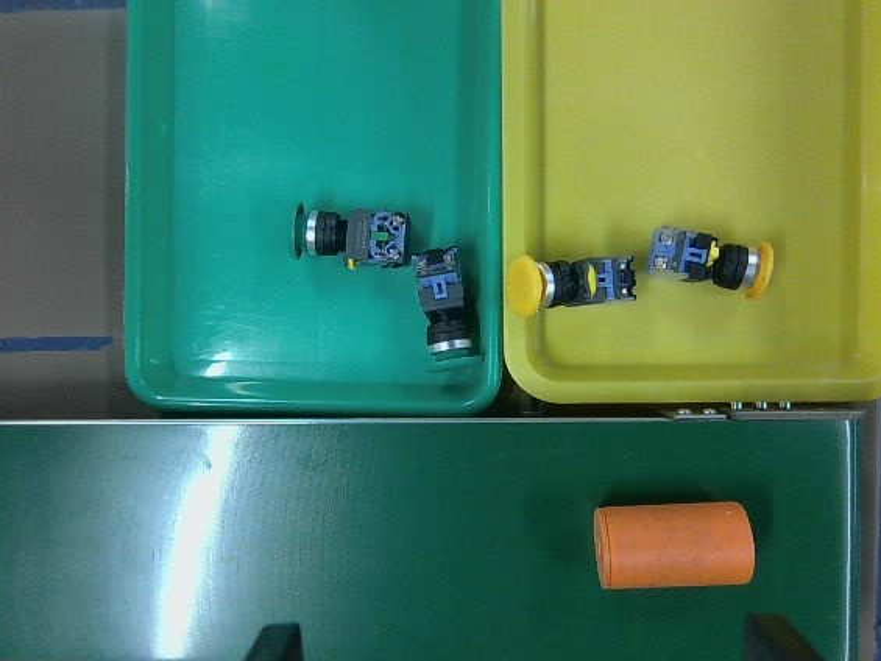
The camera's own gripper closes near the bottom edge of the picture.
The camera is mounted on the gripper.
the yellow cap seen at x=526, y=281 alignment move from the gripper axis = 2.5 cm to the right, 8.3 cm up
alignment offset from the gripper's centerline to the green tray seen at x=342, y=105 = 9.7 cm to the left, 20.3 cm up
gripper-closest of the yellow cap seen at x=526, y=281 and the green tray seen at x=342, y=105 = the yellow cap
